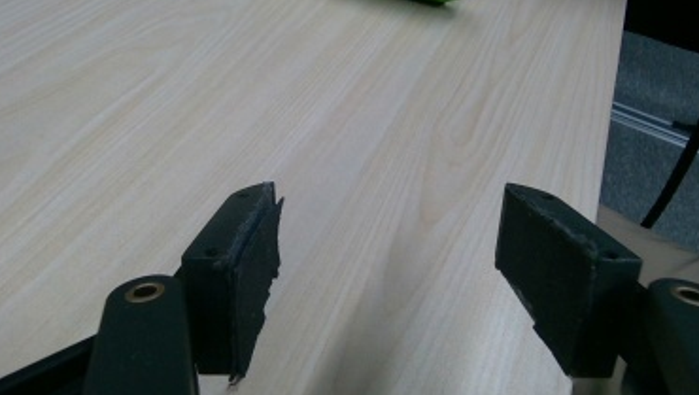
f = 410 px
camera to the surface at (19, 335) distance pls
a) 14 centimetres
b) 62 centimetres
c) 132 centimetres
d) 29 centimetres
a
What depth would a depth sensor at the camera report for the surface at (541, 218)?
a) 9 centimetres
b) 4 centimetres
a
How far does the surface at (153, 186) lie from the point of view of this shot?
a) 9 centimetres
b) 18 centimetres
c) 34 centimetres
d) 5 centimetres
b
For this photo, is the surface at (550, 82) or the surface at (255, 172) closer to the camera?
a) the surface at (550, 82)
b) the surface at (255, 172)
b
